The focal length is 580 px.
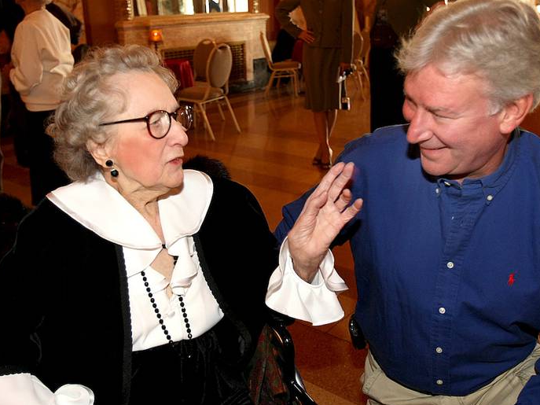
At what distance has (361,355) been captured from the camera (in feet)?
8.87

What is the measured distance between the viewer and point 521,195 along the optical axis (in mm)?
1387

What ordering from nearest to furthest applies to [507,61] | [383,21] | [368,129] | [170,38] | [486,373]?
[507,61] < [486,373] < [383,21] < [368,129] < [170,38]

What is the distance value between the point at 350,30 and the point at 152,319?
4.03 metres

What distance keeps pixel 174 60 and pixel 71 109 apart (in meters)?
6.21

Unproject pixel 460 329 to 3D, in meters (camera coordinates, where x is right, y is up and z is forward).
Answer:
(0.47, -0.32, 1.44)

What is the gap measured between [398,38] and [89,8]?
219 inches

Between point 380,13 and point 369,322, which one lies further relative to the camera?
point 380,13

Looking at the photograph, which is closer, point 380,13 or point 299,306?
point 299,306

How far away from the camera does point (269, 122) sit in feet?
26.0

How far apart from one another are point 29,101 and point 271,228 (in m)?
1.89

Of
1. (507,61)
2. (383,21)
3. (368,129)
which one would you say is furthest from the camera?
(368,129)

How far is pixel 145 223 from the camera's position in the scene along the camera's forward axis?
1549 millimetres

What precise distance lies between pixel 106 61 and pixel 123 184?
13.2 inches

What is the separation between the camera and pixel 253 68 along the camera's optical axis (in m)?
10.8

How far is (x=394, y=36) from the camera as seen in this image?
177 inches

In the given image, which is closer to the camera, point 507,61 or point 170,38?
point 507,61

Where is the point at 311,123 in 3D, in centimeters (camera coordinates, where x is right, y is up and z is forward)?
(56, 105, 771)

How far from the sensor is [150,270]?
1.56 metres

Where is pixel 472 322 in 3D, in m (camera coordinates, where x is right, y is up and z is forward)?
(0.50, -0.30, 1.44)

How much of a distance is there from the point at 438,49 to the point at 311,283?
678 millimetres

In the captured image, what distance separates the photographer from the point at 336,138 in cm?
684

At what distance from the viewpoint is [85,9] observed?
330 inches
